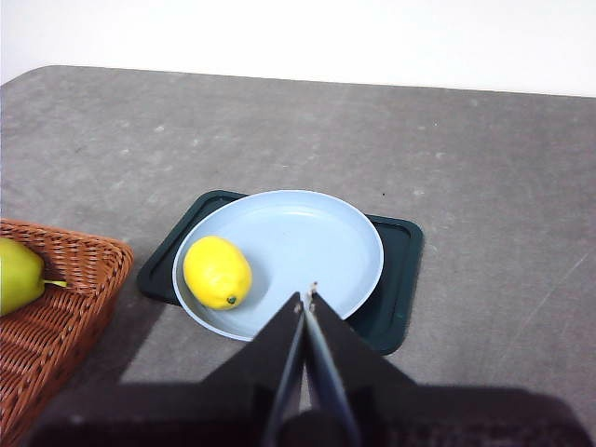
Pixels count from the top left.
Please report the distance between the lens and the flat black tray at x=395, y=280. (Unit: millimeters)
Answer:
400 millimeters
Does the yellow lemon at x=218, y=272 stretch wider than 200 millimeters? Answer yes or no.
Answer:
no
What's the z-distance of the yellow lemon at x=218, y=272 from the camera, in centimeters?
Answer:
35.4 centimeters
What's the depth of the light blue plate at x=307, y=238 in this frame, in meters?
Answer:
0.441 meters
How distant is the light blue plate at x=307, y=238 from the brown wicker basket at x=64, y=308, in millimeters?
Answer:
244 millimeters
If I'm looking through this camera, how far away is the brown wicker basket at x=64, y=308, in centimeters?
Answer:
40.3 centimeters
